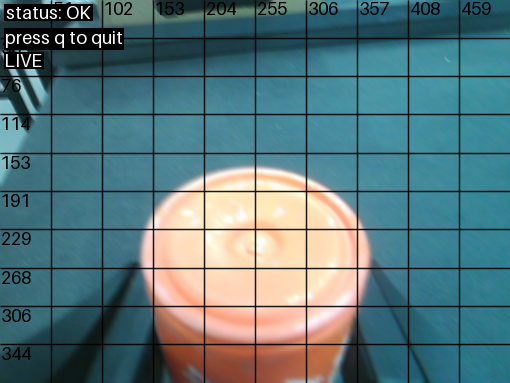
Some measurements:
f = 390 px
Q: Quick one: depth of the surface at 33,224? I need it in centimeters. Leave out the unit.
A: 51
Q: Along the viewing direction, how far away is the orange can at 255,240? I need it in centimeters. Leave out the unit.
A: 9
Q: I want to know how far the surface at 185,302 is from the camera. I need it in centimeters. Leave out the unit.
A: 8
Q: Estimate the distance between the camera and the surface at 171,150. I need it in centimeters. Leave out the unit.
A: 62
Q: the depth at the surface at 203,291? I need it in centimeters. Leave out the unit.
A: 8
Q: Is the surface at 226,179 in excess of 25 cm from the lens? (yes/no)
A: no
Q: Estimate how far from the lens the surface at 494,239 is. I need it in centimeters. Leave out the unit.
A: 47
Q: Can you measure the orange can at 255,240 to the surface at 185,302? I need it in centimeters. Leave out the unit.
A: 2
